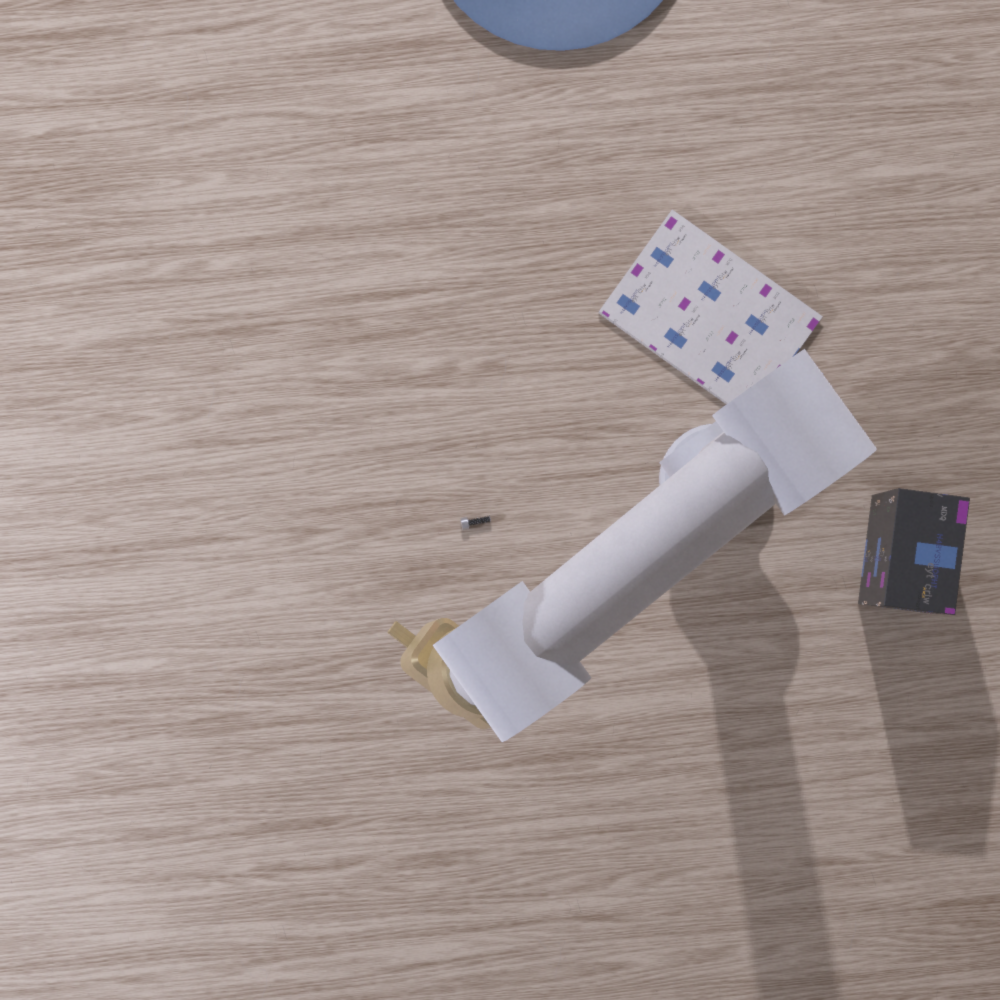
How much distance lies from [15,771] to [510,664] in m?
0.806

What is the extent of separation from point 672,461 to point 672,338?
0.583 feet

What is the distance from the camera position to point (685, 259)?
2.456 m

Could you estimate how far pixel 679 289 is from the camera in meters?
2.455

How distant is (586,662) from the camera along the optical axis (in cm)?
245.4

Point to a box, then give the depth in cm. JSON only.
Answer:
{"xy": [914, 551], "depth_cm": 227.1}

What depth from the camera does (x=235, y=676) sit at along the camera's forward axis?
2458 millimetres

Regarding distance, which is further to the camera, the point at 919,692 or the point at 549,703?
the point at 919,692

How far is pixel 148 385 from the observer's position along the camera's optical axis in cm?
246.8

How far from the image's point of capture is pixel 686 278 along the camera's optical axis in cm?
245.5

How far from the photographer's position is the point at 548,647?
5.974 feet

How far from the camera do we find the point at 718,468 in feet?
5.846

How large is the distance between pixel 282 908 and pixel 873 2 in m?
1.037

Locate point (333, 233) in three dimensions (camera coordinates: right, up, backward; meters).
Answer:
(-0.160, 0.256, -2.471)

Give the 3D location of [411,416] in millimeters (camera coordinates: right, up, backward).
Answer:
(-85, 80, -2464)

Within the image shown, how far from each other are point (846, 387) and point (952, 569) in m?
0.263

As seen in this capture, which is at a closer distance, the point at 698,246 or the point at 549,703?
the point at 549,703
